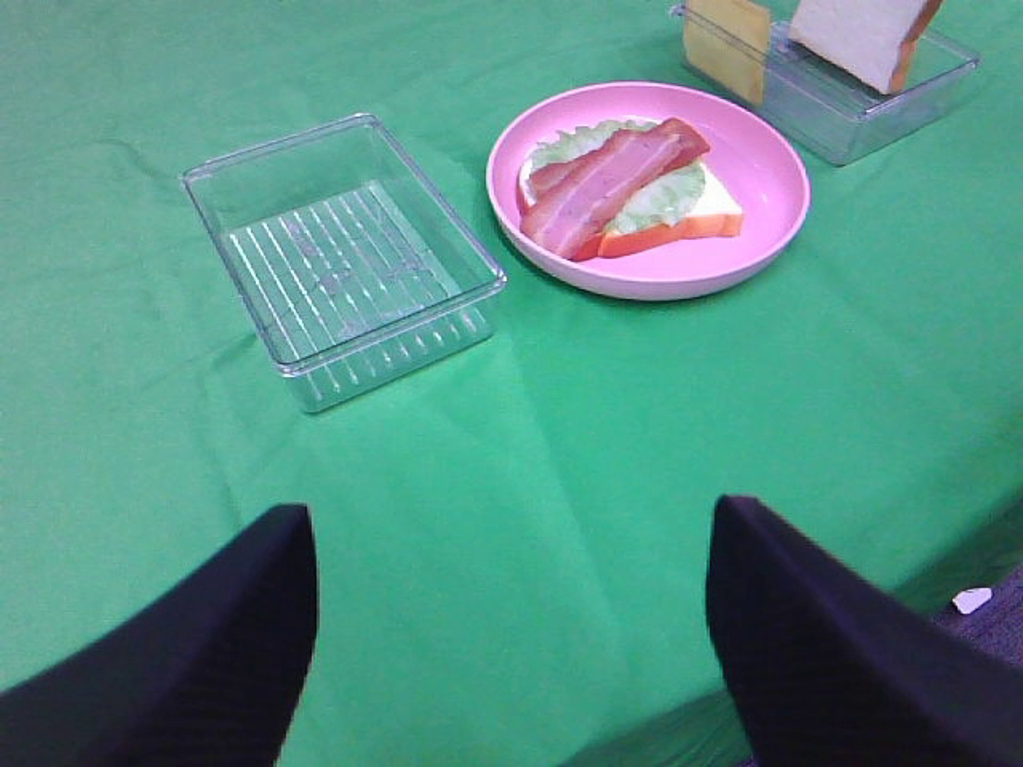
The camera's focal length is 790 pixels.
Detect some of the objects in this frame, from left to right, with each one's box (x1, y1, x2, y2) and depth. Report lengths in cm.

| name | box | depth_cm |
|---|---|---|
| clear plastic container | [182, 113, 507, 412] | 50.6 |
| pink plate | [486, 81, 810, 300] | 55.7 |
| bacon slice | [521, 118, 710, 257] | 51.2 |
| bacon slice | [527, 118, 710, 200] | 51.9 |
| green lettuce leaf | [529, 120, 657, 171] | 54.6 |
| bread slice | [596, 161, 743, 257] | 51.0 |
| green lettuce leaf | [606, 161, 707, 233] | 51.1 |
| clear plastic container | [673, 0, 980, 165] | 56.7 |

